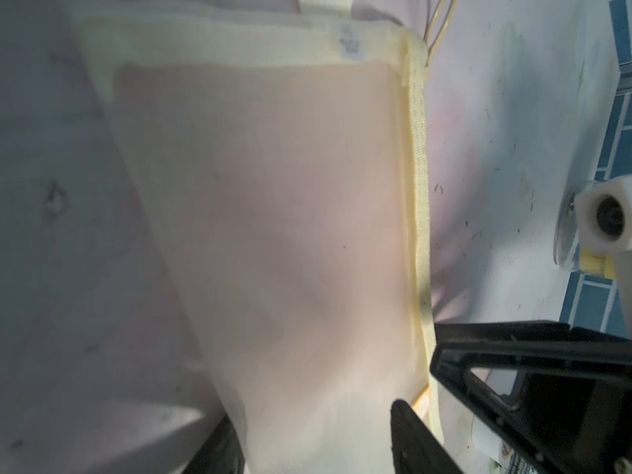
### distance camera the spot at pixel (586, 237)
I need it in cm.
Its depth is about 12 centimetres.

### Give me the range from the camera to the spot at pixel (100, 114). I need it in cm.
The spot at pixel (100, 114) sits about 6 centimetres away.

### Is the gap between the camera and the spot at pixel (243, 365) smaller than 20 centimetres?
Yes.

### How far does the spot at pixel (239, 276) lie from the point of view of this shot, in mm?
The depth is 80 millimetres.

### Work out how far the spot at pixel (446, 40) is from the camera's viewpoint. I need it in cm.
Roughly 12 centimetres.

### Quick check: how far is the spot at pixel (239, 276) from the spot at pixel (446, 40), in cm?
Roughly 13 centimetres in a straight line.

